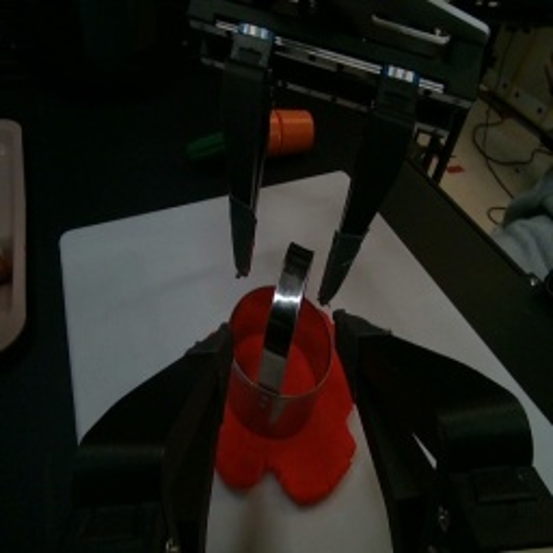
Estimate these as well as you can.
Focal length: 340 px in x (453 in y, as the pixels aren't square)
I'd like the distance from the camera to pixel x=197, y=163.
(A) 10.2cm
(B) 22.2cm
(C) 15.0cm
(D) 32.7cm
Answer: (D)
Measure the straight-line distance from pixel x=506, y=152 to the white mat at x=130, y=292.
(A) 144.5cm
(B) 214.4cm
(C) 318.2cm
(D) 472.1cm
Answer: (B)
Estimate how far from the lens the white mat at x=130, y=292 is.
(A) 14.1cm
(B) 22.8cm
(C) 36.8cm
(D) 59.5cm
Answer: (B)
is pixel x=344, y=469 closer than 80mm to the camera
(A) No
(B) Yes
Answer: (A)
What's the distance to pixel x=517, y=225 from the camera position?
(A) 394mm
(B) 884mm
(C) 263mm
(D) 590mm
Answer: (D)
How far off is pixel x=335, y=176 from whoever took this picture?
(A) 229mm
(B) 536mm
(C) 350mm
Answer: (C)
